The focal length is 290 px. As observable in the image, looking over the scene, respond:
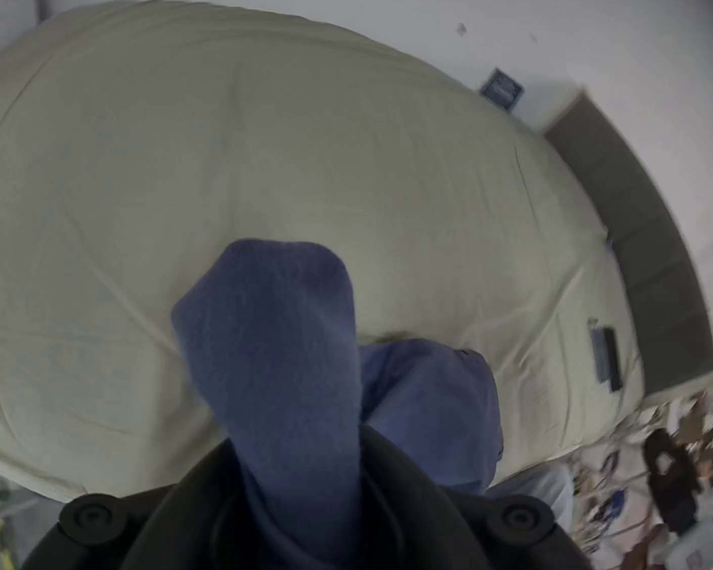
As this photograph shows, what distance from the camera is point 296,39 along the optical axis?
49.2cm

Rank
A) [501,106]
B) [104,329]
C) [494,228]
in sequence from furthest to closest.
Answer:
1. [501,106]
2. [494,228]
3. [104,329]

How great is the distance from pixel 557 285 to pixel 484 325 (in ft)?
0.829

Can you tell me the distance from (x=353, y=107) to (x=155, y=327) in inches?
17.33

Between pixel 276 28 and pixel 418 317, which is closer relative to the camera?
pixel 418 317

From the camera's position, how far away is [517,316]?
38.4cm

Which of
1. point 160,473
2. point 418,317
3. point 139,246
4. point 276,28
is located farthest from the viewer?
point 276,28

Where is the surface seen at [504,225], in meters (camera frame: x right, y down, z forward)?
(0.258, -0.099, 0.454)

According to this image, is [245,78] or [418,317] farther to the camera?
[245,78]

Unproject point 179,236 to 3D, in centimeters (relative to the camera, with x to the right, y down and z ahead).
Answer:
(-17.1, -4.8, 24.1)

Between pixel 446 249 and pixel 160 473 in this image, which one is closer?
pixel 160 473

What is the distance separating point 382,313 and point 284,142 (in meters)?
0.248

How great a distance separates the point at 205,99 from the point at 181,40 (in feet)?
0.882

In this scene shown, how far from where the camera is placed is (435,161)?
0.444 metres

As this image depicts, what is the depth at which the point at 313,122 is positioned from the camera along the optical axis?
1.218 ft

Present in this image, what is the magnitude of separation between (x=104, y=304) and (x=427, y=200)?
41.1 cm

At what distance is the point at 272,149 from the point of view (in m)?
0.324

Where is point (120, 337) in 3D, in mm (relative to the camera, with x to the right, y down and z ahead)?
(-201, 48, 187)

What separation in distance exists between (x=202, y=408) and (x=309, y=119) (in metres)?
0.393

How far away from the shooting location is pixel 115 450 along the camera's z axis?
0.501 feet

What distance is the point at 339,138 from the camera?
377mm

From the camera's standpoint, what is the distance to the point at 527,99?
990mm

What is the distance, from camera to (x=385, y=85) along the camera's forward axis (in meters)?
0.512
